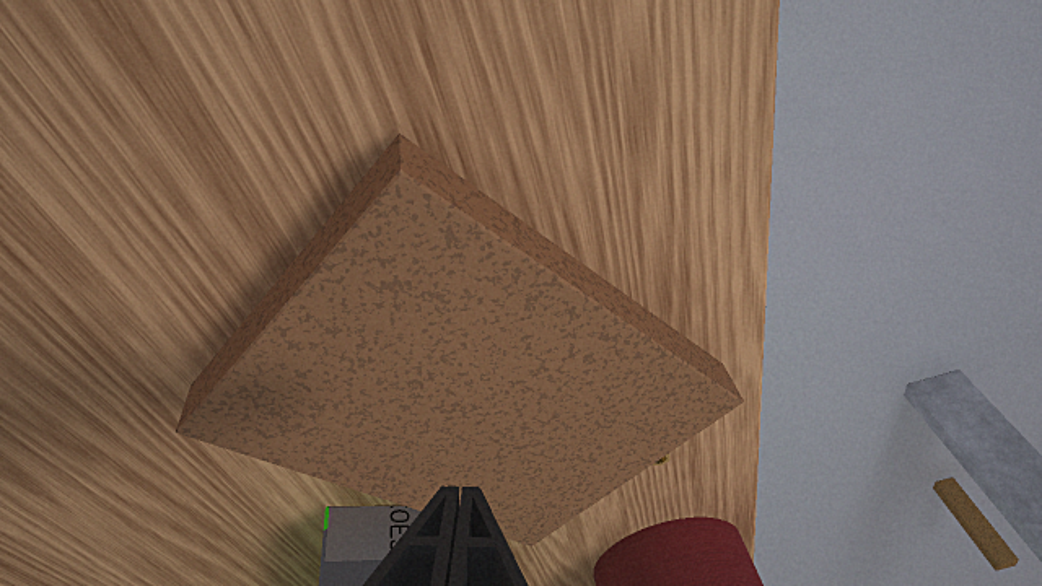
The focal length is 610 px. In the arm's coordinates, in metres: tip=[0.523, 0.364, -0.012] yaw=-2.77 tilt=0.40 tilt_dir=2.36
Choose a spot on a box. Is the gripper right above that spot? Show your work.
Box: pixel (453, 360)
Spot straight below the gripper: (441, 319)
Gap right in the image ~ 0.004 m
Gap up in the image ~ -0.019 m
Image right, in the arm's axes = (cos(yaw), sin(yaw)) = (cos(-2.77), sin(-2.77)) = (-0.932, -0.363)
Image up, in the arm's axes = (-sin(yaw), cos(yaw)) = (0.363, -0.932)
Move = gap right * image right + gap up * image up = 0.004 * (-0.932, -0.363) + (-0.019) * (0.363, -0.932) = (-0.011, 0.016) m
New position = tip + move = (0.523, 0.364) + (-0.011, 0.016) = (0.512, 0.380) m
Distance to move = sqrt((-0.011)**2 + 0.016**2) = 0.019 m
Lined up (within 0.02 m)? 0.019 < 0.02, so yes
